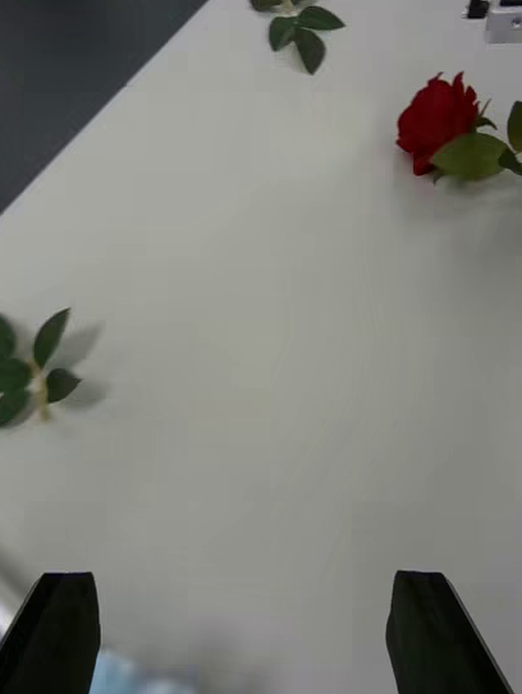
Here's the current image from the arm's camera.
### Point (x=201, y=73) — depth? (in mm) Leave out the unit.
588

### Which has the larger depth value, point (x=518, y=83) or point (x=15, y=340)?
point (x=518, y=83)

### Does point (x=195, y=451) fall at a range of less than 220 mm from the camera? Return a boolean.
false

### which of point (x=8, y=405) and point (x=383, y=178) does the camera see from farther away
point (x=383, y=178)

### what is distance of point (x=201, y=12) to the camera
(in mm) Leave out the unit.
636

